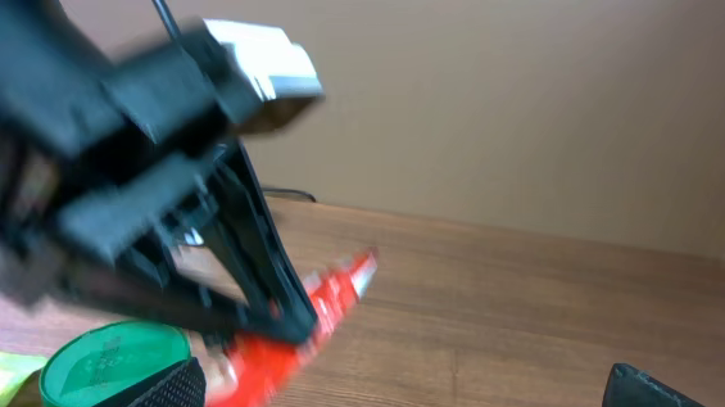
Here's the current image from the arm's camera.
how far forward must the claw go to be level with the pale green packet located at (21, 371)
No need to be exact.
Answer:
13cm
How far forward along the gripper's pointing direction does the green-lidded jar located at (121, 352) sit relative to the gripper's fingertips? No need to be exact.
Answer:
10cm
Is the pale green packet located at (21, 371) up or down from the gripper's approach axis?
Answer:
down
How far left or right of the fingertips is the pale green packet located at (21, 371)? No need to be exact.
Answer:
25cm left
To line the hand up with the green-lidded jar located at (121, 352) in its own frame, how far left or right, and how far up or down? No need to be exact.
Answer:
15cm left / 8cm down
